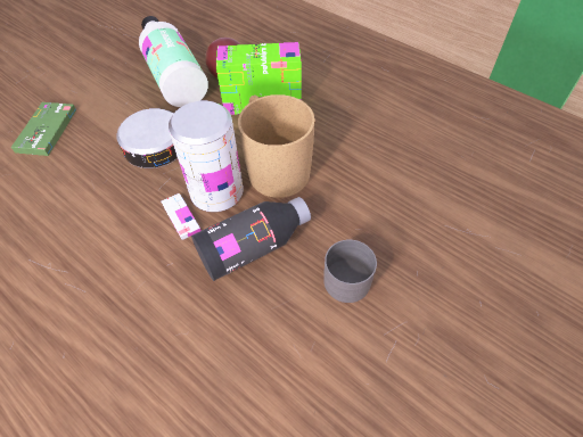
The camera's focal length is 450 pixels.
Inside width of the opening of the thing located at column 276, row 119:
81mm
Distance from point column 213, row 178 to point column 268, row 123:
116mm
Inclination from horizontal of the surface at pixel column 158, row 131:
0°
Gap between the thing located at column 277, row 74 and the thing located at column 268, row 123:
44mm
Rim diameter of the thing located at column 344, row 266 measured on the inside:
50mm
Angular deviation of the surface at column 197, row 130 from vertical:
90°
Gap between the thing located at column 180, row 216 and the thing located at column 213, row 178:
9mm
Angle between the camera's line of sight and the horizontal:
54°
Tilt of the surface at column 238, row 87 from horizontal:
90°
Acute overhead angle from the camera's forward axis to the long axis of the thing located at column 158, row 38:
25°
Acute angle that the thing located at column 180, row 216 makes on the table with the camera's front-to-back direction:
30°
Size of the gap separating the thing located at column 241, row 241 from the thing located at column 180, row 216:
29mm
